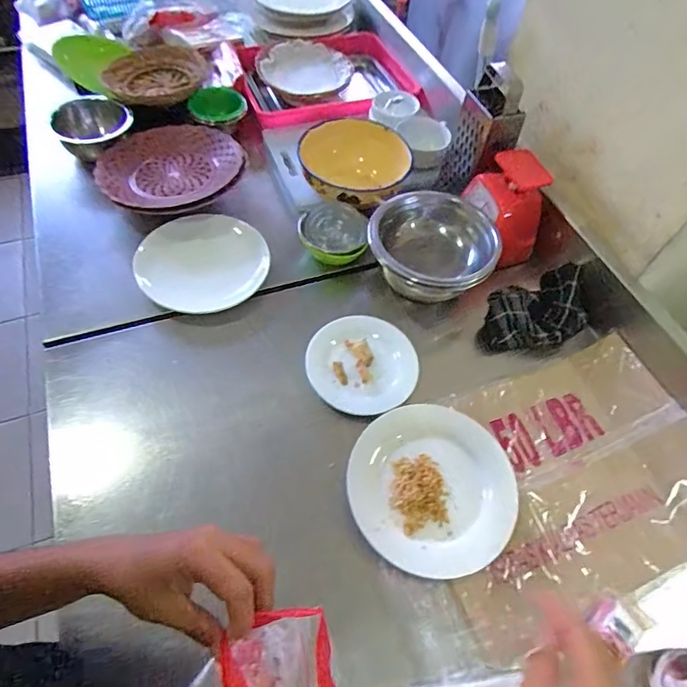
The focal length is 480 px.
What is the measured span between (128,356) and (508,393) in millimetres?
523

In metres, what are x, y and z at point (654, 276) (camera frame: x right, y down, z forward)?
(0.450, -0.097, 0.688)

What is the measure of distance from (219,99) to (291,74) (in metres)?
0.236

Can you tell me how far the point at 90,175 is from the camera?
761 mm

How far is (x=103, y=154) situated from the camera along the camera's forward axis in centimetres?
83.2

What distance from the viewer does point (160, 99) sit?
0.872 metres

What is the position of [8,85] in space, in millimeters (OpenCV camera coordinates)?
(-1403, -1080, 1991)

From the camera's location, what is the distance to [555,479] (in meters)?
0.591

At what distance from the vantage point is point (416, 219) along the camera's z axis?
2.404 ft

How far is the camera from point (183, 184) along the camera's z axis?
30.83 inches

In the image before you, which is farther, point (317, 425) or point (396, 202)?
point (396, 202)

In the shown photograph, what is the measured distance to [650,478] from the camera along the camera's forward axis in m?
0.577

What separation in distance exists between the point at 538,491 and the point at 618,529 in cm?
9.4

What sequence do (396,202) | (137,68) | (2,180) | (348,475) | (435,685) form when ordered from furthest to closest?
1. (2,180)
2. (137,68)
3. (396,202)
4. (348,475)
5. (435,685)

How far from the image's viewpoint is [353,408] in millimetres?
626

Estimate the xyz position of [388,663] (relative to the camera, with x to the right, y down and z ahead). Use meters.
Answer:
(0.046, 0.327, 0.485)

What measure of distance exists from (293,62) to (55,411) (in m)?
0.828

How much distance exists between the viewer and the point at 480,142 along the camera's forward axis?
2.515ft

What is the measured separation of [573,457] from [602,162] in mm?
412

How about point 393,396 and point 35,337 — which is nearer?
point 393,396

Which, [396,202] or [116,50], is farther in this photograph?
[116,50]

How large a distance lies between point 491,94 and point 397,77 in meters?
0.485

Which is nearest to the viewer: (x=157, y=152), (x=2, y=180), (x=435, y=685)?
(x=435, y=685)
